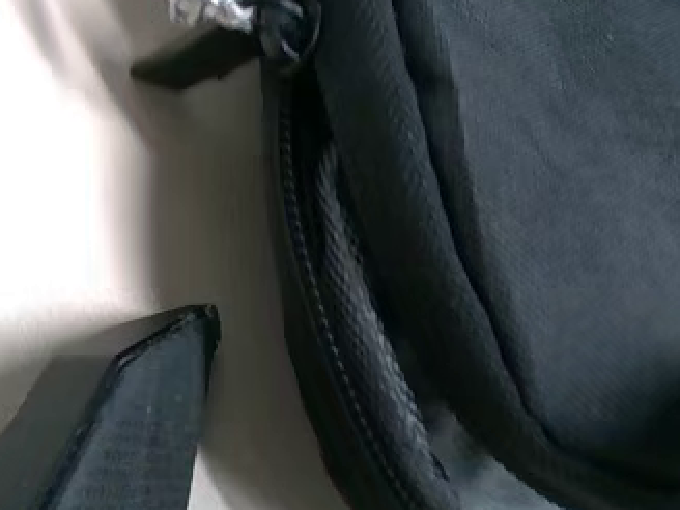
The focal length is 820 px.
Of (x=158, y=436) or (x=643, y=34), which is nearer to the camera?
(x=158, y=436)

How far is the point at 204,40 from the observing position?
0.323ft

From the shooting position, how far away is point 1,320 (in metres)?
0.09

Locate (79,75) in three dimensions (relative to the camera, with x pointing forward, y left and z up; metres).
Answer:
(0.108, 0.033, 0.023)

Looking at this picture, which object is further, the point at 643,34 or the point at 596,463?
the point at 643,34

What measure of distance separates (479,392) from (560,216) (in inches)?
1.03

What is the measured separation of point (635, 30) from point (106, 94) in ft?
0.25

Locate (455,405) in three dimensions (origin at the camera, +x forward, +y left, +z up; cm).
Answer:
(8.3, -1.2, -1.5)

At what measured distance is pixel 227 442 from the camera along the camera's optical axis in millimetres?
105

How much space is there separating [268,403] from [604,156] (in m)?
0.06

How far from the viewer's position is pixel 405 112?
85 mm

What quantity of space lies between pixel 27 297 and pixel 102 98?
0.095ft

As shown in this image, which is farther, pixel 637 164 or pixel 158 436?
pixel 637 164

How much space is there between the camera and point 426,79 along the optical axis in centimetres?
9.0

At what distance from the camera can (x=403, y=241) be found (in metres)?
0.08

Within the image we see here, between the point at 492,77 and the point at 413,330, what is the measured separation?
0.110 ft

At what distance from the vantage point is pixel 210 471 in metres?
0.10

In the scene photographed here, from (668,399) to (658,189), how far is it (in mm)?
30

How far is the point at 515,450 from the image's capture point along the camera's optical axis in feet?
0.27

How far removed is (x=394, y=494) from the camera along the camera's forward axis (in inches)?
3.34

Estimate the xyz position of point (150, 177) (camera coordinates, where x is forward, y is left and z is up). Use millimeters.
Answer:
(110, 25, 10)
